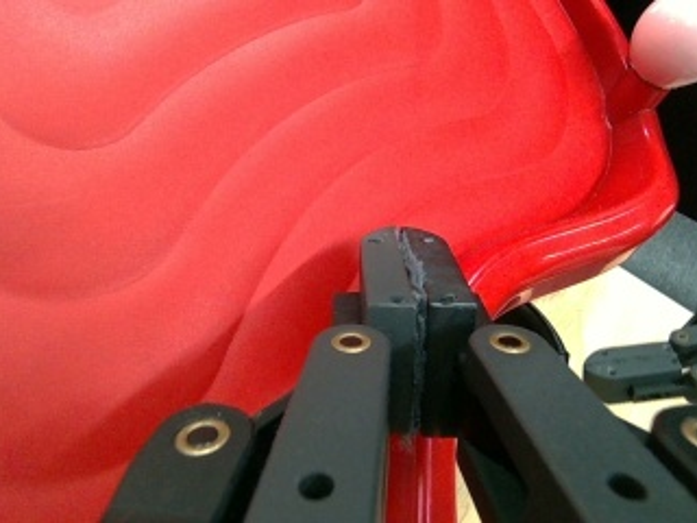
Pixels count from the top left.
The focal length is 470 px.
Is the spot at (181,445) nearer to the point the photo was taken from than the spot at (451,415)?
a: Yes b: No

a

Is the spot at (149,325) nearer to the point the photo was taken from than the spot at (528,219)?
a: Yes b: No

a

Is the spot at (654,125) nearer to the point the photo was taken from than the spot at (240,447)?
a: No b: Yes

a

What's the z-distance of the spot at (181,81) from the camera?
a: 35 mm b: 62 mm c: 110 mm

c

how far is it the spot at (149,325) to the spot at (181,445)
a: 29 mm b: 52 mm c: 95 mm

b

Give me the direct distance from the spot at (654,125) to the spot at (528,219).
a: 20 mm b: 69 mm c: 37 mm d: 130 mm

b

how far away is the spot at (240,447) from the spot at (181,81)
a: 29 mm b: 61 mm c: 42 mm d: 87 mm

d

